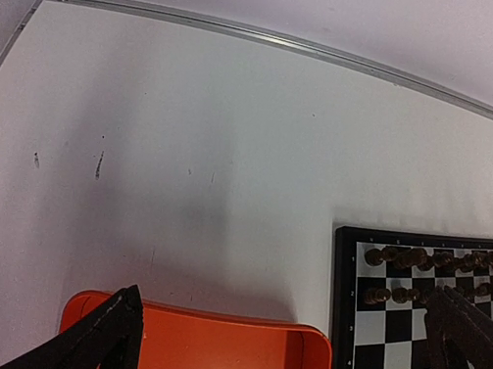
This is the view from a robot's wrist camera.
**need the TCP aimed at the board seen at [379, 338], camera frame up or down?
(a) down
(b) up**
a

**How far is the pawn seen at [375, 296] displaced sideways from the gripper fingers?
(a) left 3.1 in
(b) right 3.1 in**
b

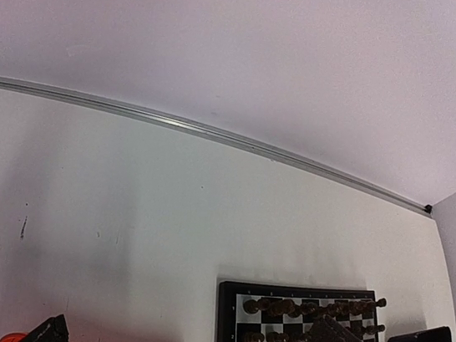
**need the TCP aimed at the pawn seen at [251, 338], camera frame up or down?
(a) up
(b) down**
b

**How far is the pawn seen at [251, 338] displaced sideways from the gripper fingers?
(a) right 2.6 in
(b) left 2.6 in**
a

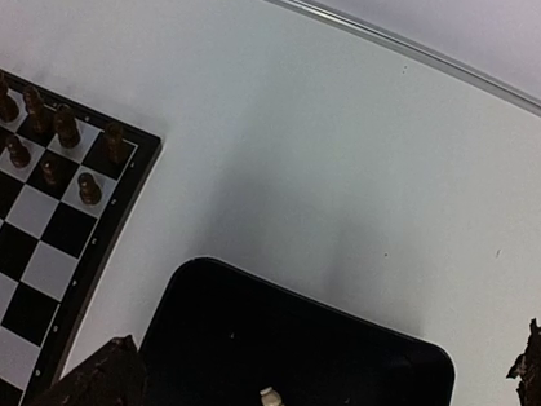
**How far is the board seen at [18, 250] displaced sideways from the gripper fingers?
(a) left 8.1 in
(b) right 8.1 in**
a

